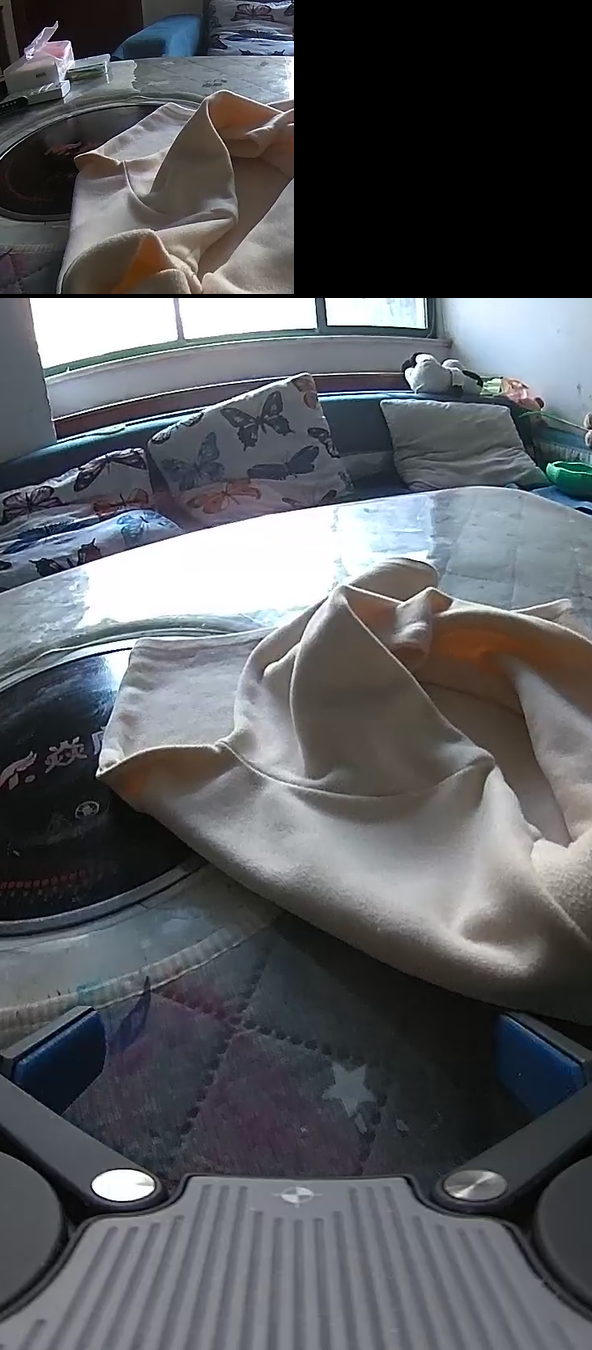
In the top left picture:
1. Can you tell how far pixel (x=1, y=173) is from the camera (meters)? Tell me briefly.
The z-distance from the camera to pixel (x=1, y=173) is 0.418 m.
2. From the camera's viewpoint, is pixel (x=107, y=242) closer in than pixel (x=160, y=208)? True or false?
True
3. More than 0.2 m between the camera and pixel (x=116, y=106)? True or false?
True
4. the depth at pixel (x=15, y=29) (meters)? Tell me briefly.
The picture puts pixel (x=15, y=29) at a depth of 2.611 m.
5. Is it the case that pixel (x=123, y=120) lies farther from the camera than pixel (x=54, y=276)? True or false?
True
